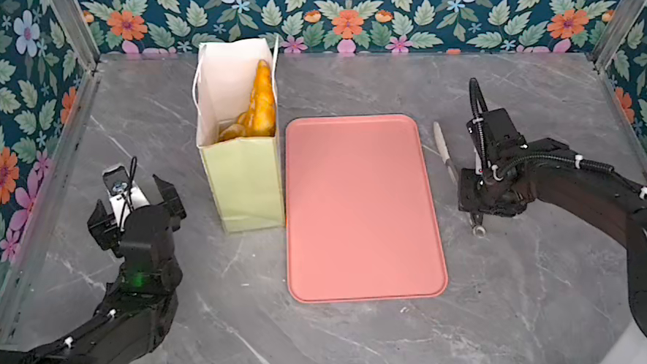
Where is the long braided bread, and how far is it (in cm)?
(259, 119), 89.3 cm
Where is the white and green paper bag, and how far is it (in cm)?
(245, 175), 83.4 cm
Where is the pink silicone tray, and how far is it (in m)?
(362, 218), 0.972 m
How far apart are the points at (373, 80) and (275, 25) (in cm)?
25.1
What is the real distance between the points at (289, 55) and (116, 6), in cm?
39.6
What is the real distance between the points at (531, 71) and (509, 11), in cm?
14.8
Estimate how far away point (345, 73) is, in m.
1.211
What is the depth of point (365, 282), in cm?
89.8
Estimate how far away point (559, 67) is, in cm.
122.0
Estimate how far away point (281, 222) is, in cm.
95.5
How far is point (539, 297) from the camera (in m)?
0.890
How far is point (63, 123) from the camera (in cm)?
117.7
